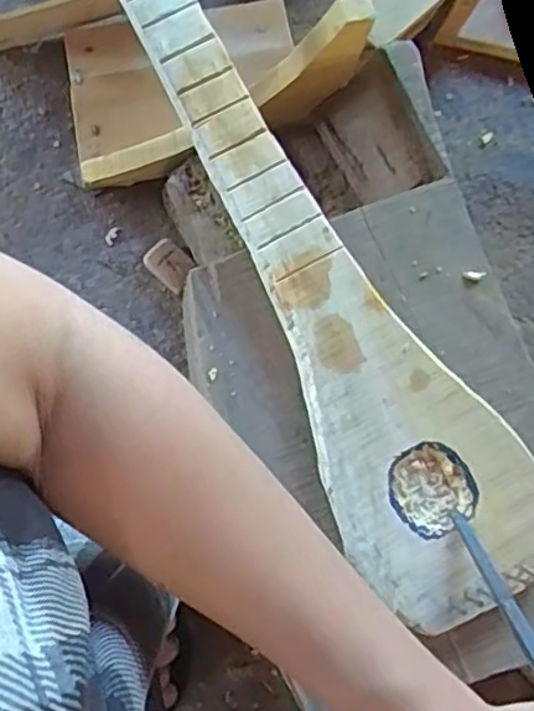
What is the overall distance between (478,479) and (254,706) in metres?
0.271

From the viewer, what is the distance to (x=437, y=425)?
1.381 ft

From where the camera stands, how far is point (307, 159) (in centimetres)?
55.8

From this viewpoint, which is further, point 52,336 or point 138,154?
point 138,154

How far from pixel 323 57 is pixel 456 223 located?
0.462ft

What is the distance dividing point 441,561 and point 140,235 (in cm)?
34.8

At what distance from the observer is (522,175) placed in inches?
26.19

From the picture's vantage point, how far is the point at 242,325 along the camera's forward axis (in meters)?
0.436

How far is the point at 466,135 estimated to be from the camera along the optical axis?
0.658 m

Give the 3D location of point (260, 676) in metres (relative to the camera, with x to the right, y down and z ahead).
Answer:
(-0.008, 0.240, 0.569)

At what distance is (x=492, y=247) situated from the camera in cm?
64.6

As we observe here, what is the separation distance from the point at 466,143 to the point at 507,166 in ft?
0.139

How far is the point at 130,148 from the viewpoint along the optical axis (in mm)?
577

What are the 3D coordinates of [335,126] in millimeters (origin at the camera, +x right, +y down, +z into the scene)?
(51, -174, 535)

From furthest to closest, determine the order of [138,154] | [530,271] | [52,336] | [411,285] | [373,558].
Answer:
1. [530,271]
2. [138,154]
3. [411,285]
4. [373,558]
5. [52,336]

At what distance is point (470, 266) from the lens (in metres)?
0.461

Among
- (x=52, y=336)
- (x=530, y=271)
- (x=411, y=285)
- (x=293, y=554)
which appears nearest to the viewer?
(x=52, y=336)

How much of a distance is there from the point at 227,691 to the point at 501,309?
346 mm

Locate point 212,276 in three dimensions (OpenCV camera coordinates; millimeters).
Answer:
(-34, -49, 436)

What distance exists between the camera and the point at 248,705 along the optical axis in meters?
0.563

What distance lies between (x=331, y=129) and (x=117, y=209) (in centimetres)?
19.6

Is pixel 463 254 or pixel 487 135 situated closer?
pixel 463 254

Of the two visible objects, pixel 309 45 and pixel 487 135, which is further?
pixel 487 135
